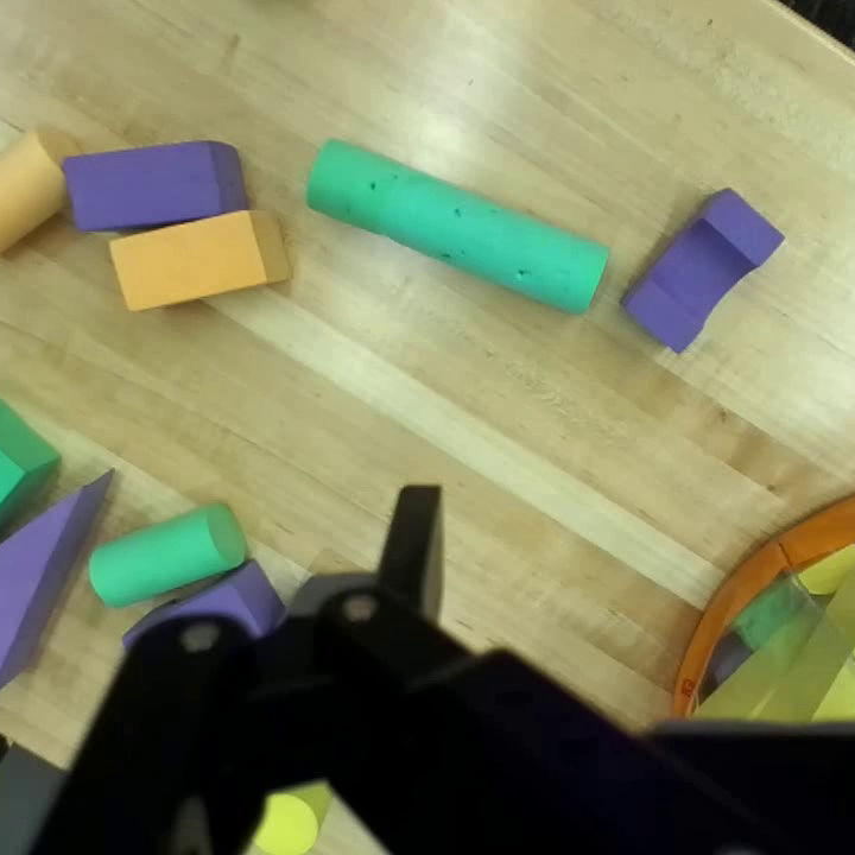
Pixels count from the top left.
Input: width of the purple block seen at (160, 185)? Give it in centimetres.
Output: About 3.8 cm
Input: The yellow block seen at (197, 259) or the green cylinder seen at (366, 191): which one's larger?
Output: The green cylinder
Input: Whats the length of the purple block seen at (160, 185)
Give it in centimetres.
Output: About 8.5 cm
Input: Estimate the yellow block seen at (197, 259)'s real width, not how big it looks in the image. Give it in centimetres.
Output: About 3.7 cm
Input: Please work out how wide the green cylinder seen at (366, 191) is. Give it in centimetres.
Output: About 3.7 cm
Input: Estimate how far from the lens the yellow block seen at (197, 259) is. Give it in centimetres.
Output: About 44.8 cm
